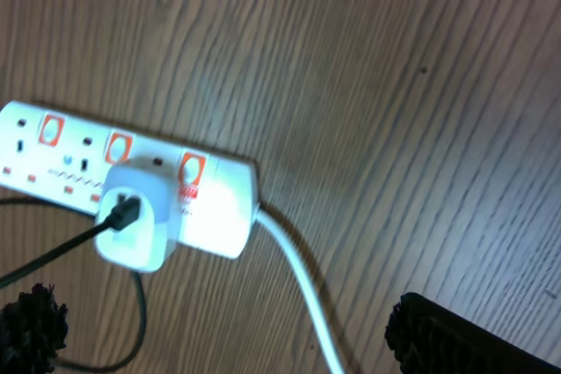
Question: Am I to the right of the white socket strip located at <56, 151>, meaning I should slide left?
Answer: yes

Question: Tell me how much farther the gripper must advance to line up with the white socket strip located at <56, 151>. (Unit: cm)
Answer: 16.0

